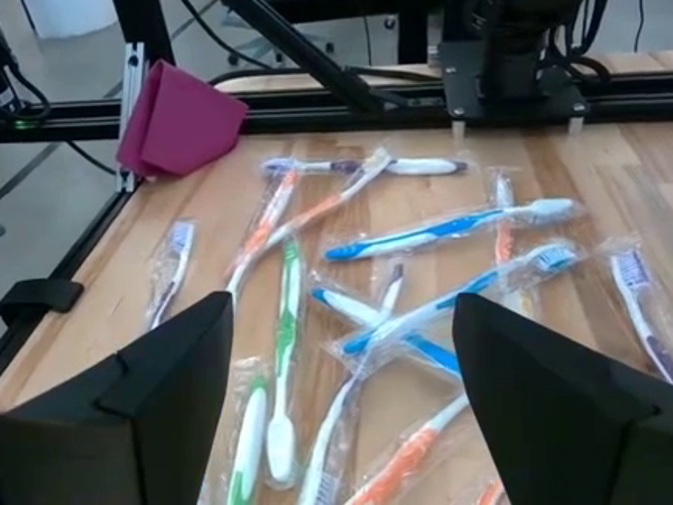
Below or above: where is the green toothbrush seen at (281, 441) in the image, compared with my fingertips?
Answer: below
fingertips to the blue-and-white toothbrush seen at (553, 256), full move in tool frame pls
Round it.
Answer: right: 0.16 m / down: 0.08 m / forward: 0.21 m
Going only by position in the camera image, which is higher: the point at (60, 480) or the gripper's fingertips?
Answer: the gripper's fingertips
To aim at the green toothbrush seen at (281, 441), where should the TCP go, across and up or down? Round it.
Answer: left: 0.02 m / down: 0.13 m
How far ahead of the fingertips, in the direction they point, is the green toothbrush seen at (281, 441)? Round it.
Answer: 0.10 m
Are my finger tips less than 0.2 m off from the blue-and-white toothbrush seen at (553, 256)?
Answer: no
